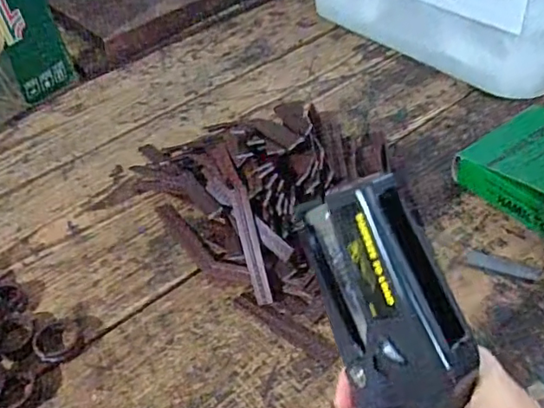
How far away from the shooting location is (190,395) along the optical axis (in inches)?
14.50

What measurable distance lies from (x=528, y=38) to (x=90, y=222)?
44.6 cm

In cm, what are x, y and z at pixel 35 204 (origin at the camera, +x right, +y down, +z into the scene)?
(-22.7, 0.1, 52.9)

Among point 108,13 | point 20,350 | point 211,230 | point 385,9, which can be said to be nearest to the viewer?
point 20,350

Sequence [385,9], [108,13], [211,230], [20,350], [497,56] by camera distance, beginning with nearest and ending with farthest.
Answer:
1. [20,350]
2. [211,230]
3. [497,56]
4. [385,9]
5. [108,13]

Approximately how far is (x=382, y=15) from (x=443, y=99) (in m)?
0.137

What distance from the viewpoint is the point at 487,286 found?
41.3cm

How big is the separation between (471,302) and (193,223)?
0.238 m

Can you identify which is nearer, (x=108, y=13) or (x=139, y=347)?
(x=139, y=347)

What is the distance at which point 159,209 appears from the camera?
1.636 ft

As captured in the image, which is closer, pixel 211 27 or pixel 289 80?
pixel 289 80

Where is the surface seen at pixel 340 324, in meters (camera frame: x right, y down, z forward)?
(0.032, 0.056, 0.250)

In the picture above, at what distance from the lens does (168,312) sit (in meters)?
0.422

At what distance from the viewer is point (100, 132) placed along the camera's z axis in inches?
23.95

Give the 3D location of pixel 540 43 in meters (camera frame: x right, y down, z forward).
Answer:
(0.257, -0.152, 0.534)

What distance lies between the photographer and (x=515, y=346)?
376 mm

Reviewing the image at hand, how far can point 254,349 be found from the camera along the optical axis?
1.280 ft

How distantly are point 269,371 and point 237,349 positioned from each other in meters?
0.030

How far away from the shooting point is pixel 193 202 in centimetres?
48.9

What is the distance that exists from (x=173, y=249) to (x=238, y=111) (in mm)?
208

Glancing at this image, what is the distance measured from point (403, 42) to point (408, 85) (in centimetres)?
6.8

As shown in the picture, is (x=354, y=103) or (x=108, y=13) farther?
(x=108, y=13)

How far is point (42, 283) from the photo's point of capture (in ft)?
1.467
